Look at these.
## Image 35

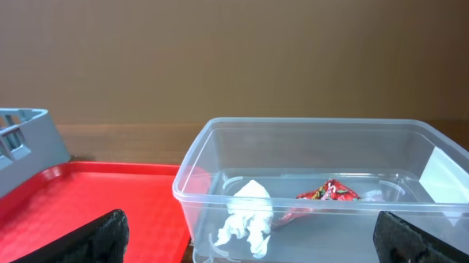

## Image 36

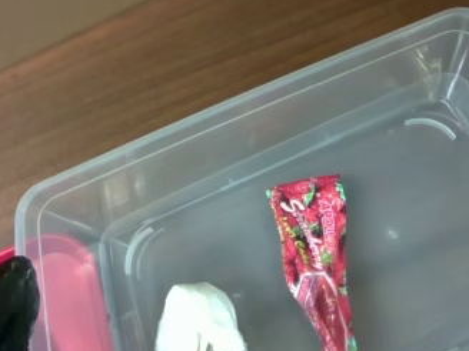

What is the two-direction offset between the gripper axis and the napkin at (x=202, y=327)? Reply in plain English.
In the plane at right angles to the fingers, the tool must move to align with the napkin at (x=202, y=327) by 37 millimetres to the left and 174 millimetres down.
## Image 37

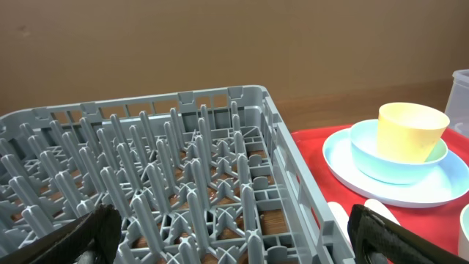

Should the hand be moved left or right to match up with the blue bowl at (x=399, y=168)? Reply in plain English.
The lateral correction needed for the blue bowl at (x=399, y=168) is to the right.
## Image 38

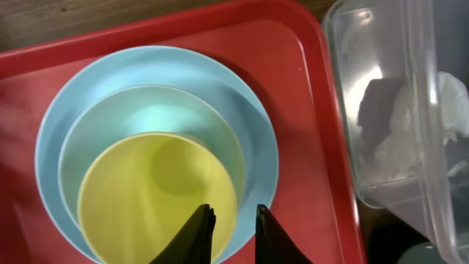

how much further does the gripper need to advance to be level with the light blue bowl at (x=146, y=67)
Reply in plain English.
Depth-wise, along the approach, the light blue bowl at (x=146, y=67) lies in front of the fingers by 118 millimetres.
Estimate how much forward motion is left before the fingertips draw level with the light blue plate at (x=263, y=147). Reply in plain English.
The forward offset of the light blue plate at (x=263, y=147) from the gripper's fingertips along the gripper's axis is 100 millimetres.
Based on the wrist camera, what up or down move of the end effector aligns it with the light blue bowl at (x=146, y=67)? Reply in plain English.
In the end effector frame, the vertical misalignment between the approach axis and the light blue bowl at (x=146, y=67) is 36 millimetres up.
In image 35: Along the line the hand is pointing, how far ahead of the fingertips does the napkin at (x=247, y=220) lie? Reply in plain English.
The napkin at (x=247, y=220) lies ahead of the gripper tips, along the gripper axis, by 130 millimetres.
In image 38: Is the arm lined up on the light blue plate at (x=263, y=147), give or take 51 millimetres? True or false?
true
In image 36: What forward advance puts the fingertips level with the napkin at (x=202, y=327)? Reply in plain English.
The fingertips would come level with the napkin at (x=202, y=327) after a forward move of 136 millimetres.
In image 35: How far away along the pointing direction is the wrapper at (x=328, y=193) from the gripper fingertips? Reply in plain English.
Depth-wise, along the approach, the wrapper at (x=328, y=193) lies in front of the fingers by 215 millimetres.
